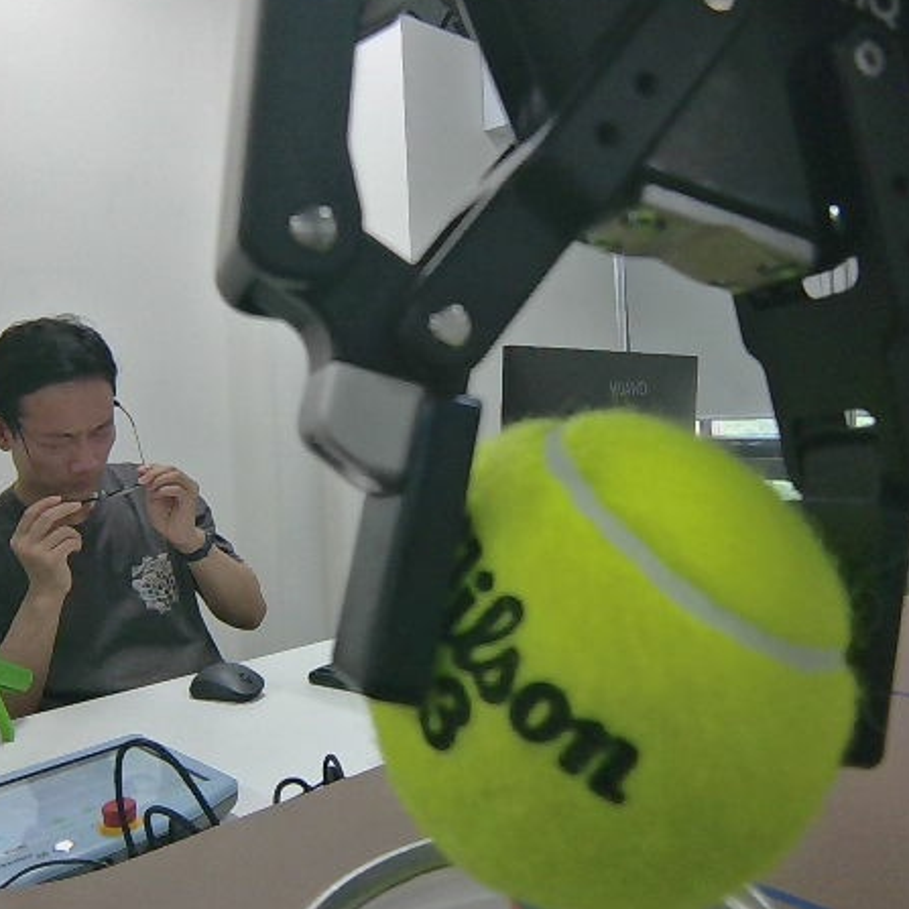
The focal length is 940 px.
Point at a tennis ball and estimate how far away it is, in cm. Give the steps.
Pixel: (623, 741)
Opposite edges: (453, 603), (839, 765)
Size in the image = sqrt((839 - 453)**2 + (765 - 603)**2) = 419 px
True size ~ 5.1 cm
Depth = focal length * true size / size in the image = 940 * 5.1 / 419 = 11.4 cm
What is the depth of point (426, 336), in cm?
11.1
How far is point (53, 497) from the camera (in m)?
1.32
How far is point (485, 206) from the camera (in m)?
0.11
